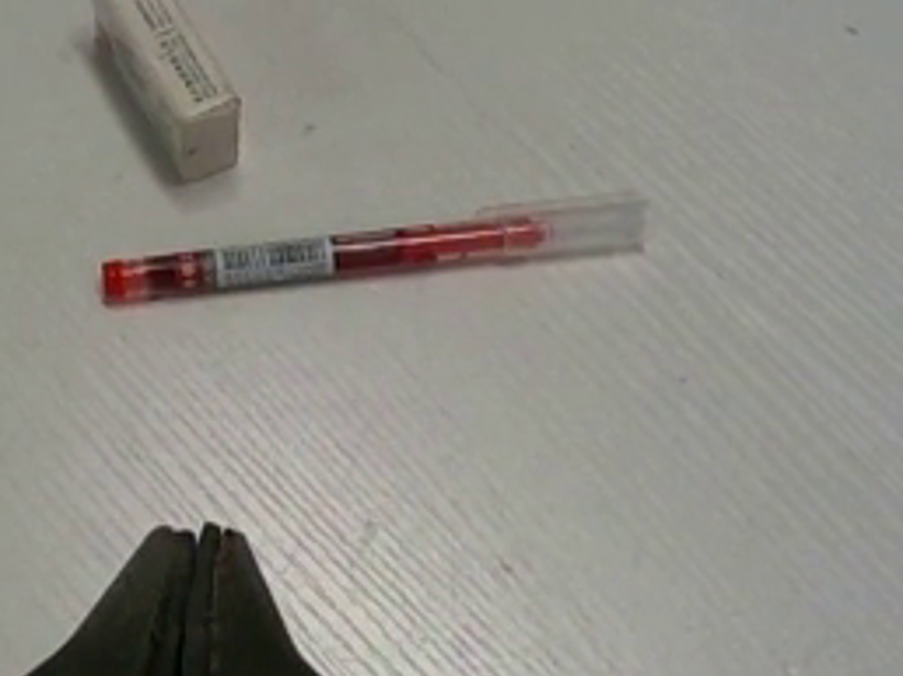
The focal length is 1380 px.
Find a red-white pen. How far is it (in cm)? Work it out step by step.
Pixel: (561, 225)
Opposite edges: (104, 278), (640, 220)
Size in pixels = √((640 − 104)² + (278 − 220)²) = 539 px
Physical size ≈ 13.9 cm
Distance = focal length × physical size ÷ size in pixels = 1380 × 13.9 ÷ 539 = 35.6 cm
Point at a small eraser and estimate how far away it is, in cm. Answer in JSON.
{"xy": [166, 61], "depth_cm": 34.2}
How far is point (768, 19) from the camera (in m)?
0.387
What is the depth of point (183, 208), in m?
0.359
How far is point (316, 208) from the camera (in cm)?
36.0
